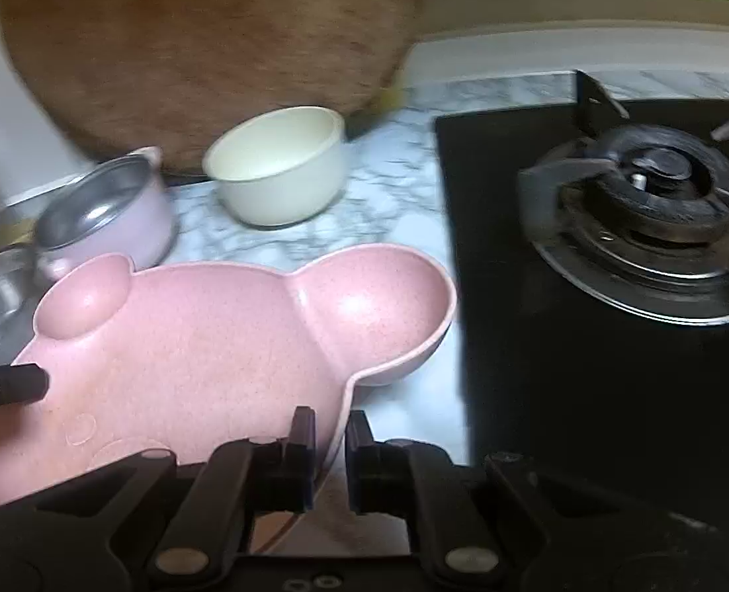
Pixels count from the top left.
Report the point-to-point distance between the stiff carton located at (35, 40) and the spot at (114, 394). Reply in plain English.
I can't answer that: there isn't a stiff carton in the photo.

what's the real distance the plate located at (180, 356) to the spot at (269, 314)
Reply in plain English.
My estimate is 4.6 centimetres.

